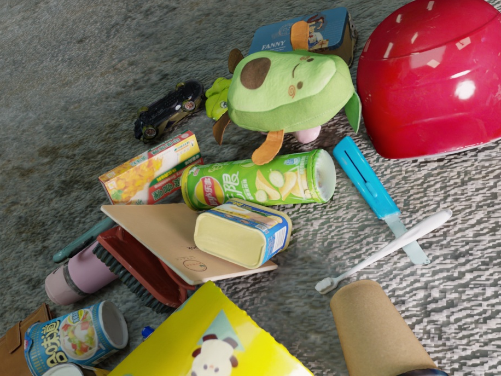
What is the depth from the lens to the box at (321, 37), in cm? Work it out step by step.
Opposite edges: (257, 29), (356, 41)
Real size parallel to the image plane ≈ 16.4 cm
Apparent size = √((356 − 257)² + (41 − 29)²) = 100 px
Focal length ≈ 500 px
Depth = focal length × real size / apparent size = 500 × 16.4 / 100 = 82.0 cm
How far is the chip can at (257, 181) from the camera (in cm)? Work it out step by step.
Opposite edges: (180, 185), (335, 175)
Real size parallel to the image plane ≈ 21.8 cm
Apparent size = √((335 − 180)² + (185 − 175)²) = 155 px
Depth = focal length × real size / apparent size = 500 × 21.8 / 155 = 70.3 cm
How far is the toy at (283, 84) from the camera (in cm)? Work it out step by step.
Opposite edges: (209, 115), (348, 66)
Real size parallel to the image plane ≈ 20.4 cm
Apparent size = √((348 − 209)² + (115 − 66)²) = 147 px
Depth = focal length × real size / apparent size = 500 × 20.4 / 147 = 69.4 cm
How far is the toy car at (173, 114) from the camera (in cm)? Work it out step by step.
Opposite edges: (134, 135), (202, 85)
Real size parallel to the image plane ≈ 15.4 cm
Apparent size = √((202 − 134)² + (135 − 85)²) = 84 px
Depth = focal length × real size / apparent size = 500 × 15.4 / 84 = 91.7 cm
